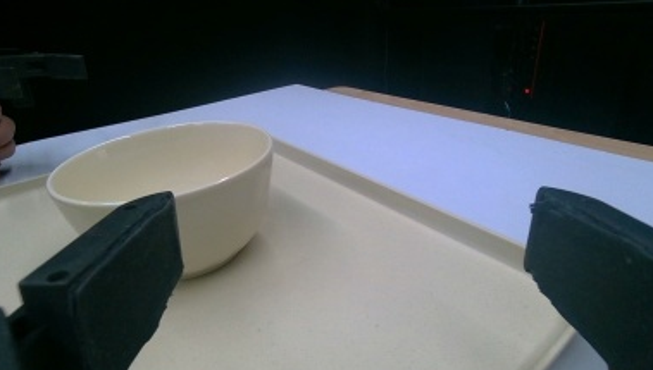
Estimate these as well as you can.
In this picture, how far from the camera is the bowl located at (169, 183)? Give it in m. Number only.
0.268
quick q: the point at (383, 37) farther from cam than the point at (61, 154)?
yes
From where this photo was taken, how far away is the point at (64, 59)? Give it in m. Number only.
0.368
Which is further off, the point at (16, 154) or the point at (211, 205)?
point at (16, 154)
